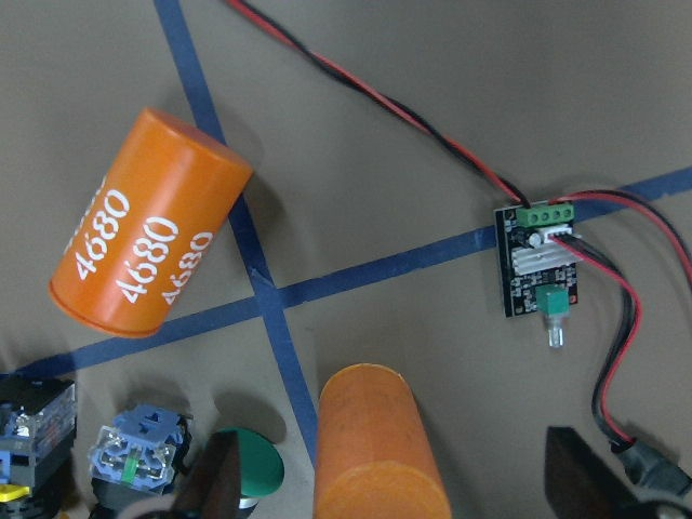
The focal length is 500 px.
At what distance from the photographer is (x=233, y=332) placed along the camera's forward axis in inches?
9.22

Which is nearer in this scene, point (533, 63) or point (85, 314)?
point (85, 314)

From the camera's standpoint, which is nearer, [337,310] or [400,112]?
[400,112]

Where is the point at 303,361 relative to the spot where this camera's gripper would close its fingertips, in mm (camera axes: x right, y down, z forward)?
(-34, -10, 77)

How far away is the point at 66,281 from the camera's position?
185mm

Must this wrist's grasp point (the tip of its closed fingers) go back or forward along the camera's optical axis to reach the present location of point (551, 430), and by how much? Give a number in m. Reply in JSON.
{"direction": "back", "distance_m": 0.020}

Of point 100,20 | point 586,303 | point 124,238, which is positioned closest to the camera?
point 124,238

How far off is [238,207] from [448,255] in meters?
0.097

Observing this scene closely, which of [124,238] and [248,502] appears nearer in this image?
[124,238]

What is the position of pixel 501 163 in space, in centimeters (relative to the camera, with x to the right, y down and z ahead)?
(6.7, -4.3, 22.0)

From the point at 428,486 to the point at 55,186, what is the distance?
0.647ft

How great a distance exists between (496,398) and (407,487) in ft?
0.325

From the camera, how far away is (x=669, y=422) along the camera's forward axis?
0.245m

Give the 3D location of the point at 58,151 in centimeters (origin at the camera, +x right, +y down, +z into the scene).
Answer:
(-12.7, -4.8, 21.9)

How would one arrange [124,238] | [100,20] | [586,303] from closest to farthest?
[124,238] → [100,20] → [586,303]

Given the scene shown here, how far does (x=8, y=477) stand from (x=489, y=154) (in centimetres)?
24.5

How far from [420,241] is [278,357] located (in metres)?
0.086

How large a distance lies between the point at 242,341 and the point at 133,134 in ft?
0.338

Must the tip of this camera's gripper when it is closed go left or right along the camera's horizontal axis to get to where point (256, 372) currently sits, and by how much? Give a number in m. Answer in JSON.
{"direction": "left", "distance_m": 0.056}

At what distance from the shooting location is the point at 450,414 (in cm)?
24.3

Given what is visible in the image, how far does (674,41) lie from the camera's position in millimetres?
211

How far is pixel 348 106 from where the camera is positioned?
21.5 cm

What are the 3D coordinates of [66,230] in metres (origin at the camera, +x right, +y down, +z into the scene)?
(-0.127, -0.014, 0.225)

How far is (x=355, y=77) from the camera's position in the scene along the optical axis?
211 mm

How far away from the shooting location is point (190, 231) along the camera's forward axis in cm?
18.6

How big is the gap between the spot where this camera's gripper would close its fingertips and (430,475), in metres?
0.020

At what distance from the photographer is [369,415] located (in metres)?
0.188
